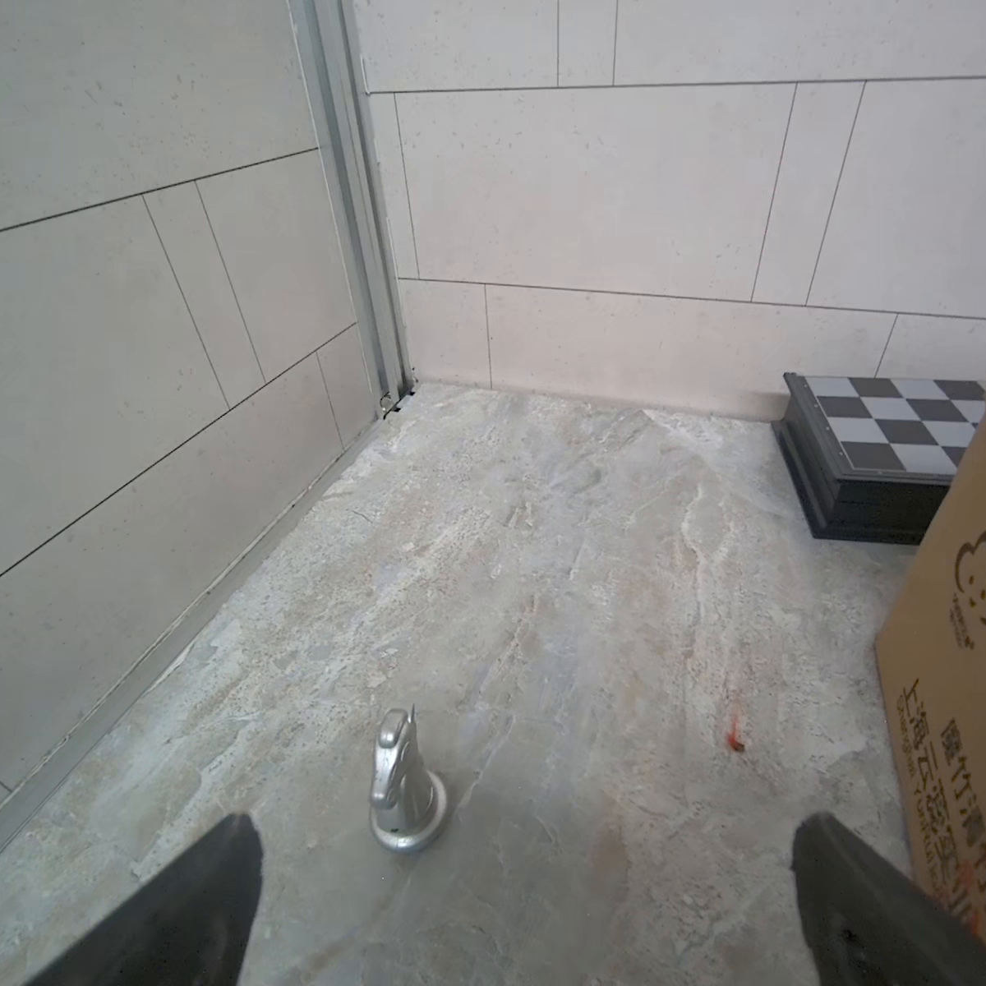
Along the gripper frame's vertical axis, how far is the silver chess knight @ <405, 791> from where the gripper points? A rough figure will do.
Shift 75mm down.
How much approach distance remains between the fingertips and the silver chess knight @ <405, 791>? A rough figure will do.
About 72mm along the axis.
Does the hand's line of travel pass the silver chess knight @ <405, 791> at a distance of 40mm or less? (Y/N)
N.
